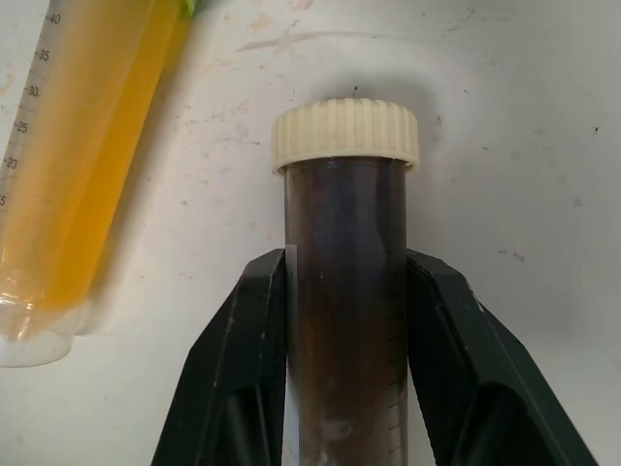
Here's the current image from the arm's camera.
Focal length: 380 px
sensor-to-cream cap at pixel (346, 134) distance (inches):
3
the spot at pixel (413, 25) distance from lens (inches):
4
the spot at pixel (185, 32) z-depth (inches):
4
the spot at pixel (439, 117) depth (from camera) (inches):
4
